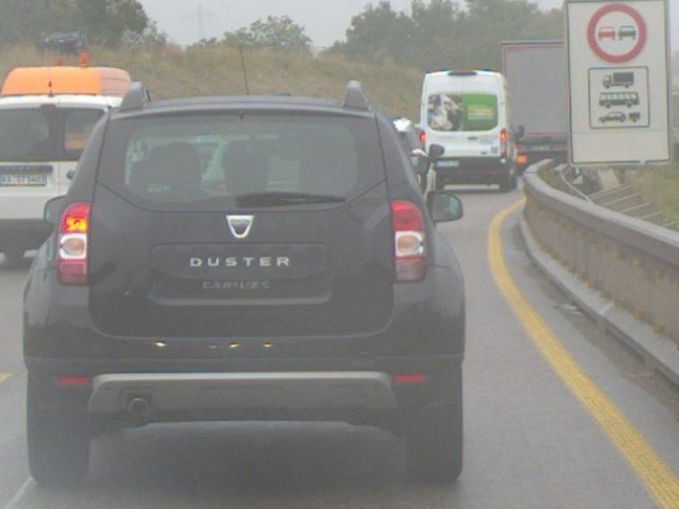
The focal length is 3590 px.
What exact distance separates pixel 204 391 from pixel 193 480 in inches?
14.2

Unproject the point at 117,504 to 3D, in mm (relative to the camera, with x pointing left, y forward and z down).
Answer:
(868, 14056, 969)

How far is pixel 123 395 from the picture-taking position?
46.0ft

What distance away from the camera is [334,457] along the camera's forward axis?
46.1 feet

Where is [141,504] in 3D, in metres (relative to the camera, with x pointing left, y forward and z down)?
(0.77, 14.07, 0.97)

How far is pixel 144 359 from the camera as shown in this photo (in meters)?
14.1

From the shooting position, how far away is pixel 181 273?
1396 cm

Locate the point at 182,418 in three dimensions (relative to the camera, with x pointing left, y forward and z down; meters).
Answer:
(0.62, 14.17, 0.64)

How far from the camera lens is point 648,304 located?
24.0 metres

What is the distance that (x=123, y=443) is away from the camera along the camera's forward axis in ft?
46.2

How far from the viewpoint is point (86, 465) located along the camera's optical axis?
14067 millimetres

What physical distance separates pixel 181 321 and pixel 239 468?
617 mm

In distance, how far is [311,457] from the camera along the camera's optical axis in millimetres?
14109

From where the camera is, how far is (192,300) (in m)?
13.8

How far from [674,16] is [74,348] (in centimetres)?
2938

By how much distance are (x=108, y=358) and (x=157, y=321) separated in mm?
246

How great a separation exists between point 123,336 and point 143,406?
11.4 inches

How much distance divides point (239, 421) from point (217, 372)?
215 mm
